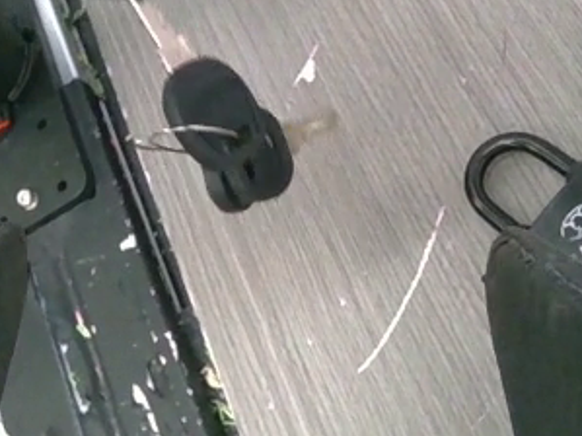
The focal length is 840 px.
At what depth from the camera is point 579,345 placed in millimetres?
108

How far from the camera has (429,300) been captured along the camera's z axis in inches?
14.38

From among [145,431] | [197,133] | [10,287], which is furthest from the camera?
[145,431]

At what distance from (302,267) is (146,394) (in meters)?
0.096

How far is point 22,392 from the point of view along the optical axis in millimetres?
426

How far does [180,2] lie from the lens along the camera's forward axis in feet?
1.464

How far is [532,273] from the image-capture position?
4.94 inches

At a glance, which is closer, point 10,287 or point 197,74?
point 10,287

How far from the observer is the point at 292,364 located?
15.07 inches

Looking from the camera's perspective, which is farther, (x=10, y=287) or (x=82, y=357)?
(x=82, y=357)

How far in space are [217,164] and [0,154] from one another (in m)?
0.288

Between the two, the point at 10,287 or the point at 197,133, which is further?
the point at 197,133

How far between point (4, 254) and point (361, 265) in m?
0.255

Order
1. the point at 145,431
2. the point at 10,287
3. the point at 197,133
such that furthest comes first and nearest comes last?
the point at 145,431
the point at 197,133
the point at 10,287

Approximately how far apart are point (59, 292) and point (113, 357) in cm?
4.8

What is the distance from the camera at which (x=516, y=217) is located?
1.177 feet

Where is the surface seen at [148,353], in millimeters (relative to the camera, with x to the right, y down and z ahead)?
(-69, 64, 410)

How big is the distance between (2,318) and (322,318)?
25.3 cm

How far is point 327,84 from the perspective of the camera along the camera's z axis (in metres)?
0.404

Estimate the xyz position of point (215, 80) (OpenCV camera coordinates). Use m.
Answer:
(-0.019, -0.034, 0.207)

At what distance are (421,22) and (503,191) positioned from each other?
9.1 cm

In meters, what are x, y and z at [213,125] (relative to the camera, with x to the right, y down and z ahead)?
(-0.019, -0.023, 0.205)

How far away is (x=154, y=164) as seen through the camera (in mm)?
429
